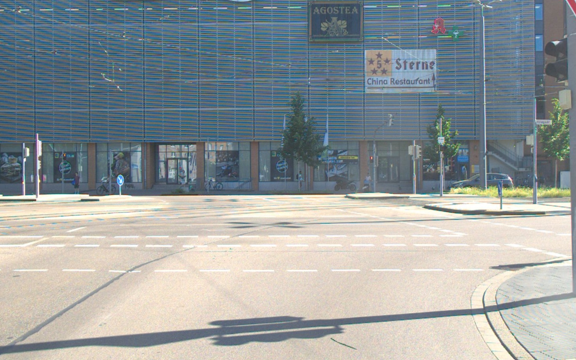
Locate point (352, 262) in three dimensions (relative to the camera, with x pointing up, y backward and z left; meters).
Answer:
(-1.36, -11.04, -1.11)

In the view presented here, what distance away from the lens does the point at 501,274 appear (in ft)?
32.9

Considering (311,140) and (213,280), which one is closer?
(213,280)

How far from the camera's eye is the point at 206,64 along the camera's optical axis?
62760 millimetres

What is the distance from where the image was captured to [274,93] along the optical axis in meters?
62.6

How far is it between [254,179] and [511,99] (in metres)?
26.0

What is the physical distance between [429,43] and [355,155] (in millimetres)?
12618

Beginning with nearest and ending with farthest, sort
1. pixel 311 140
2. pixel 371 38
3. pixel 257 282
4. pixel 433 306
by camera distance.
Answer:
pixel 433 306, pixel 257 282, pixel 311 140, pixel 371 38

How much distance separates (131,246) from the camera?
12827 millimetres

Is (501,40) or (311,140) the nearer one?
(311,140)

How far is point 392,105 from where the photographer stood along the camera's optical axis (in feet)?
205

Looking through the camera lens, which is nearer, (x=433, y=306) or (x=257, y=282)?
(x=433, y=306)

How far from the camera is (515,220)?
19343mm

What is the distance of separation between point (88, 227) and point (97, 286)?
28.1ft

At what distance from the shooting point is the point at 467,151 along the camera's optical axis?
62.8m

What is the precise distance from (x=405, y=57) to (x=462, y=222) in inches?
1802

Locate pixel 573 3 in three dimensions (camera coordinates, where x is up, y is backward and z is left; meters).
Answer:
(2.10, -7.98, -3.56)

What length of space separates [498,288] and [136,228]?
10.3 meters

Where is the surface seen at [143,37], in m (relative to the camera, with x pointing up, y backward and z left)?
(14.51, -68.47, 15.42)

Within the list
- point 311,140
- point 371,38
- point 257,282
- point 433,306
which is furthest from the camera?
point 371,38

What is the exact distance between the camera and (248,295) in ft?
26.4

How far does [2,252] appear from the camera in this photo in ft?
37.9

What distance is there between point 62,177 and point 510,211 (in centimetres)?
5100
